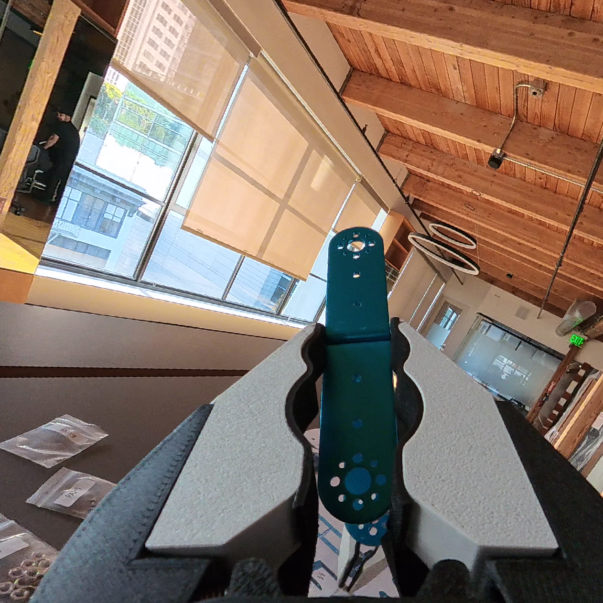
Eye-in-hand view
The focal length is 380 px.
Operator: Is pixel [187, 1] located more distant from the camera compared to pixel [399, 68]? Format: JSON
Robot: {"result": false}
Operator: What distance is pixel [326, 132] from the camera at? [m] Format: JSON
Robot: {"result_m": 4.78}
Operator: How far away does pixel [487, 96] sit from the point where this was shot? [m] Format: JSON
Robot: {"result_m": 3.64}
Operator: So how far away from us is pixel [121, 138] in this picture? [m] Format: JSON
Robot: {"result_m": 3.63}
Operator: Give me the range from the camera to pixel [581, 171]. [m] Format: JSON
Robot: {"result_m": 3.28}
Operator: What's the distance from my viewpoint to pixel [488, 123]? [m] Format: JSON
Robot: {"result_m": 3.79}
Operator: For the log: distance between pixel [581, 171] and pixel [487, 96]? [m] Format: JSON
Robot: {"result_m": 1.10}
